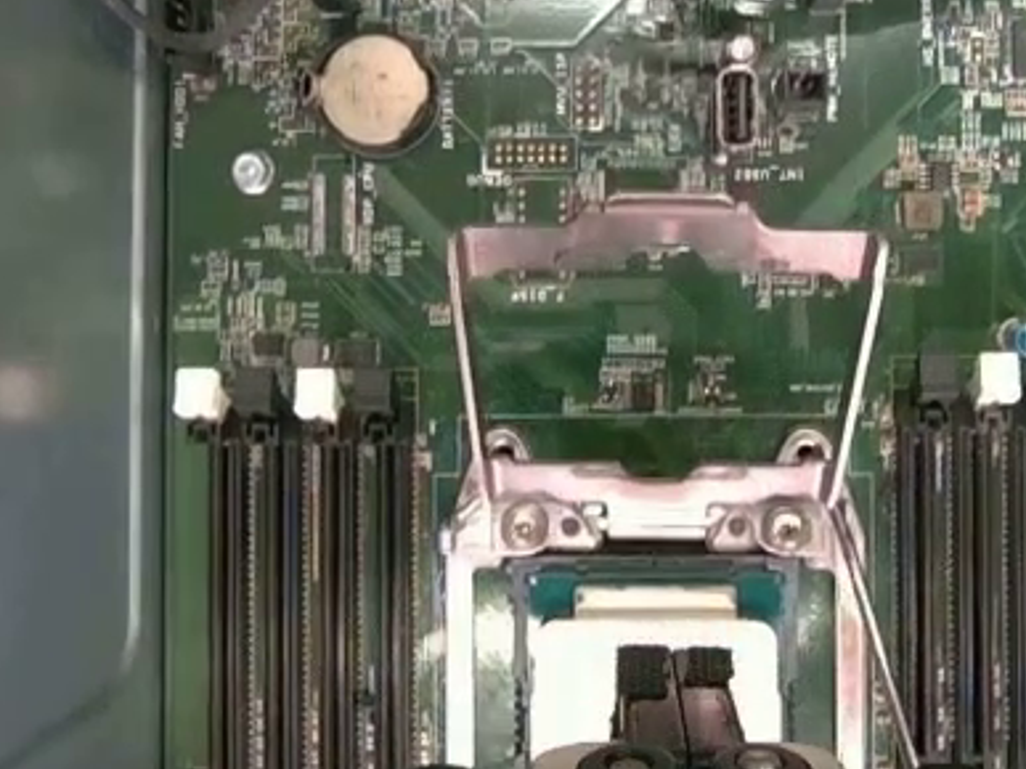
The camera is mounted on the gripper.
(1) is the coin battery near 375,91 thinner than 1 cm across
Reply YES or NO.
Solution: NO
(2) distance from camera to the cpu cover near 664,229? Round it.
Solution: 19 cm or so.
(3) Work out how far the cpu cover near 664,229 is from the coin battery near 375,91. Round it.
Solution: Straight line: 6 cm.
